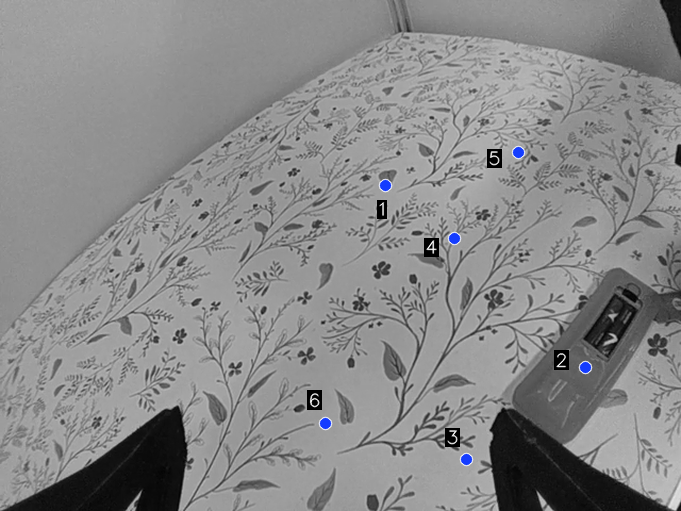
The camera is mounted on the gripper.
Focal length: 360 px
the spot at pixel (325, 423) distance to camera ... 22.7 centimeters
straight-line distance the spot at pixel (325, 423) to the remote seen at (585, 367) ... 17.1 centimeters
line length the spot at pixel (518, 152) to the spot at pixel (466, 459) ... 30.4 centimeters
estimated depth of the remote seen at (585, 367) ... 17.5 centimeters
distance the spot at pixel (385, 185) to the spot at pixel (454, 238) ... 10.4 centimeters
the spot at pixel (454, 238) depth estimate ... 29.8 centimeters
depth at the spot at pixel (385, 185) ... 37.0 centimeters
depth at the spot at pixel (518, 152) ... 34.6 centimeters
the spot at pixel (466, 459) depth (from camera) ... 18.4 centimeters
